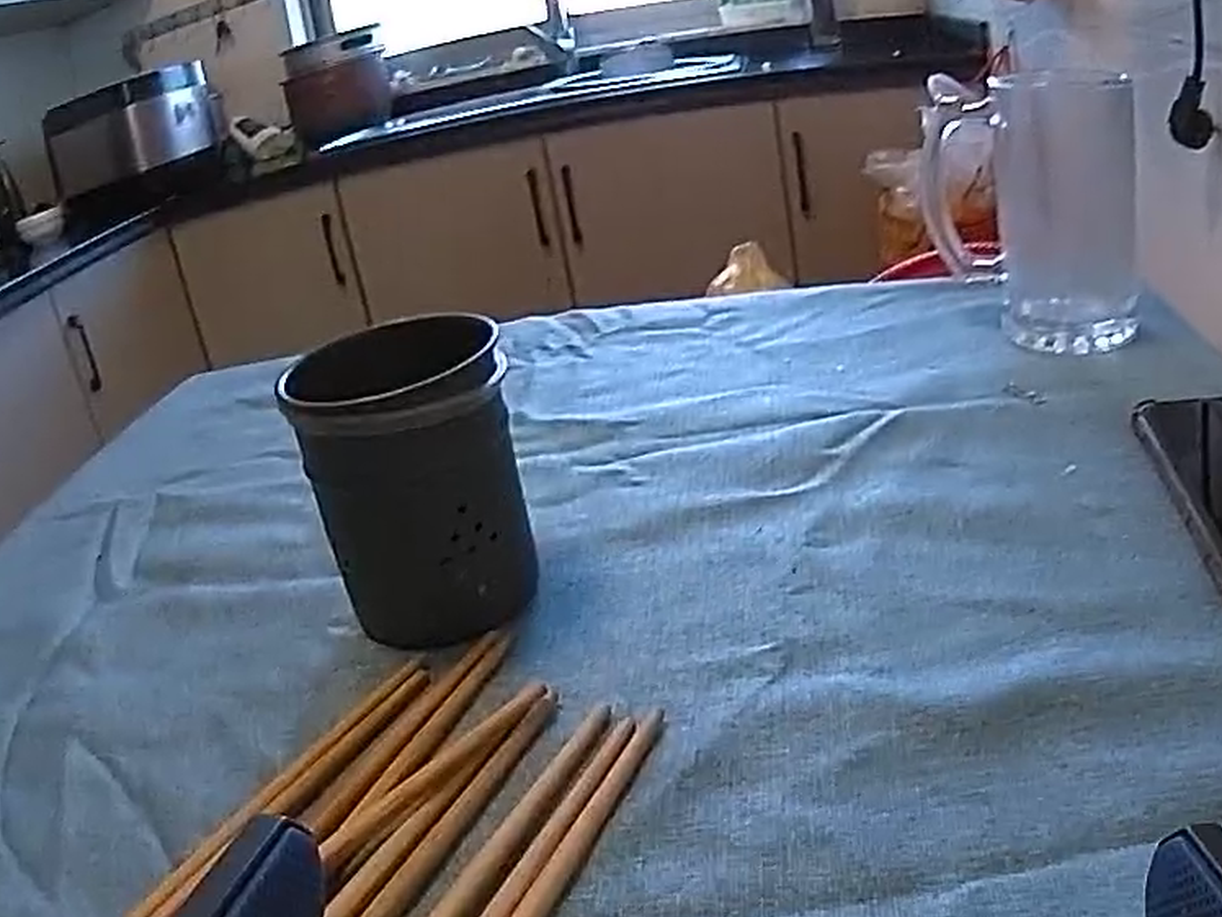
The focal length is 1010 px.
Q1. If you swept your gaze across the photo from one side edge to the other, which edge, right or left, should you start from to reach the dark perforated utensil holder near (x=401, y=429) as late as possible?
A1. Right

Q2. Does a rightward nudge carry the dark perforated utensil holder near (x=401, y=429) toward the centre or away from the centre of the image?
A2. Toward the centre

